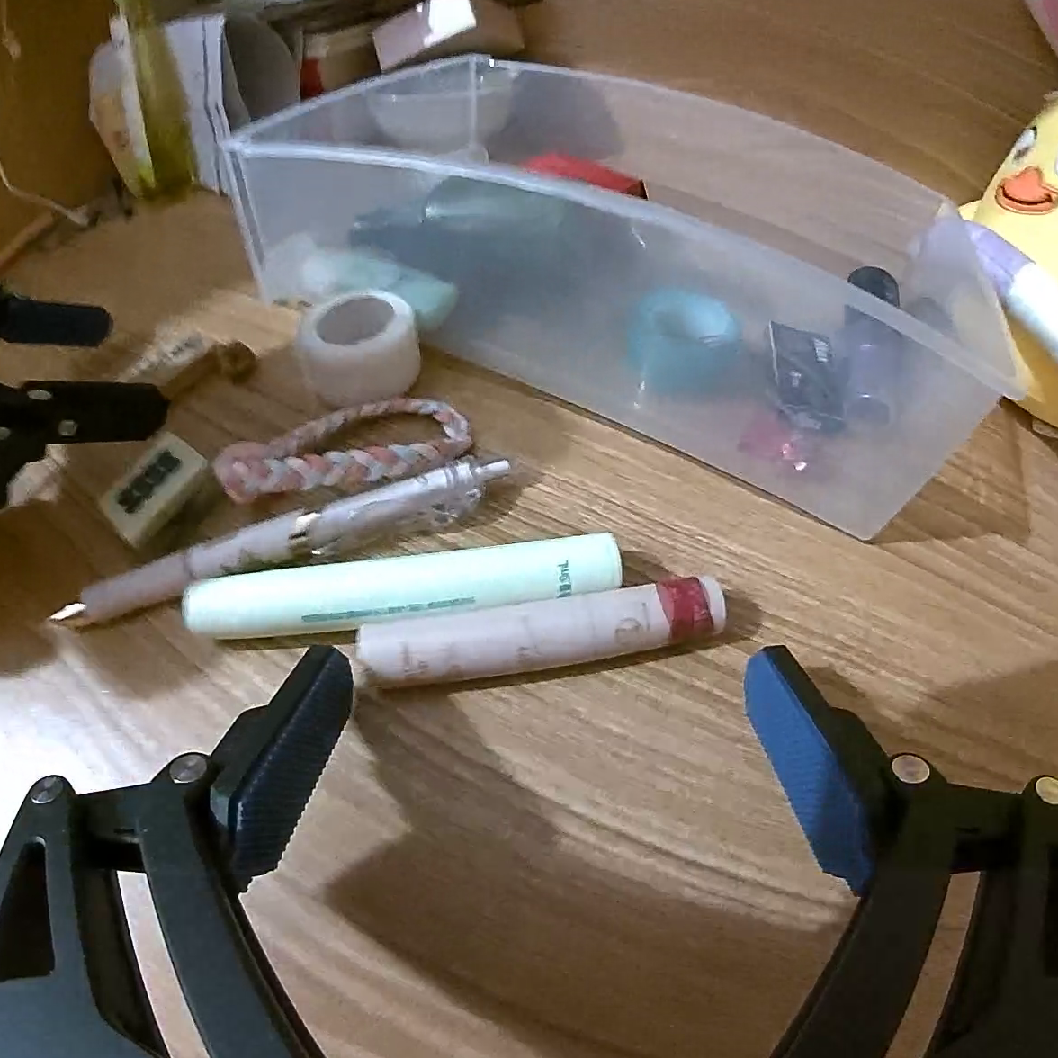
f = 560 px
Query: As the camera sees it, how much left or right, up or down, and forward or back does the mint-green tube at pixel 312,599 need to travel to get to the white pen at pixel 297,533? [m]
Result: left 0.010 m, then up 0.014 m, then forward 0.014 m
Query: Looking at the gripper camera image, is the mint-green tube narrower than 0.033 m?
Result: yes
